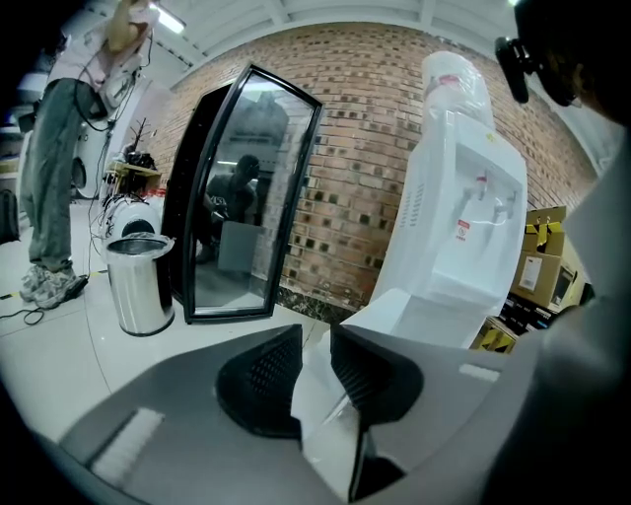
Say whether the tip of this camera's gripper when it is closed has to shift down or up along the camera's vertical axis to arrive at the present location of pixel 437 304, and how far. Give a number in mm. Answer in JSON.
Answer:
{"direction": "down", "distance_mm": 62}

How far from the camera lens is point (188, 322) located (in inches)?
16.97

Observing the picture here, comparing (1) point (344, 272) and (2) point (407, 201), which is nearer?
(2) point (407, 201)

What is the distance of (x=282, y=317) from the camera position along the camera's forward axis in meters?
0.70

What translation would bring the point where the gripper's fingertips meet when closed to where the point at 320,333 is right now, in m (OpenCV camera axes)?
(0.022, 0.342, 0.537)

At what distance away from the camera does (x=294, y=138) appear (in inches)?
20.62

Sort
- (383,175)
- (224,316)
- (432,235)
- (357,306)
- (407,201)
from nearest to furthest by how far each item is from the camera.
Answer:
(432,235) < (407,201) < (224,316) < (383,175) < (357,306)

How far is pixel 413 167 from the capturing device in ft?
1.31

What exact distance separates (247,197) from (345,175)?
1.495 feet

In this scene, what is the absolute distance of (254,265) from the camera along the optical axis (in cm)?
61.1

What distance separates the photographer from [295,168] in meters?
0.55

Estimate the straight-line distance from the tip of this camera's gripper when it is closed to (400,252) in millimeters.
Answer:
357

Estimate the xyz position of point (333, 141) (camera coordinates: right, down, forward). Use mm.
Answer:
(97, -555, 654)

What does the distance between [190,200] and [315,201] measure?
0.52m

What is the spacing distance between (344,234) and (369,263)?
7.20 inches

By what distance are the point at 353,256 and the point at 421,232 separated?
0.42 m

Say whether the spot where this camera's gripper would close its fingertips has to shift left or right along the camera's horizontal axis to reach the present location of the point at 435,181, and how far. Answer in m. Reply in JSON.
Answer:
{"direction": "right", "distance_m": 0.246}

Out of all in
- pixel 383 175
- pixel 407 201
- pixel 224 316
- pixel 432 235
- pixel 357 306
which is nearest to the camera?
pixel 432 235

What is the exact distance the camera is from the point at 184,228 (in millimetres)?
374

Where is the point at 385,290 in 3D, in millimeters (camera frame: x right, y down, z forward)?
(214, 122, 420)

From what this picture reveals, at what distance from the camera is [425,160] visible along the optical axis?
0.31 meters

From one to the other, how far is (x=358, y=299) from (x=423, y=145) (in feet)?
2.23

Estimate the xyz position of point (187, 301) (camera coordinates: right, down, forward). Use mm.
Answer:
(-453, 182, 420)

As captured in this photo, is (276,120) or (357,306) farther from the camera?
(357,306)

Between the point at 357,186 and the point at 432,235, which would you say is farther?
the point at 357,186

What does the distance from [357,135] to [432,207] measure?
613 millimetres

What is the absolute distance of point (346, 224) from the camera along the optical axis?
686 mm
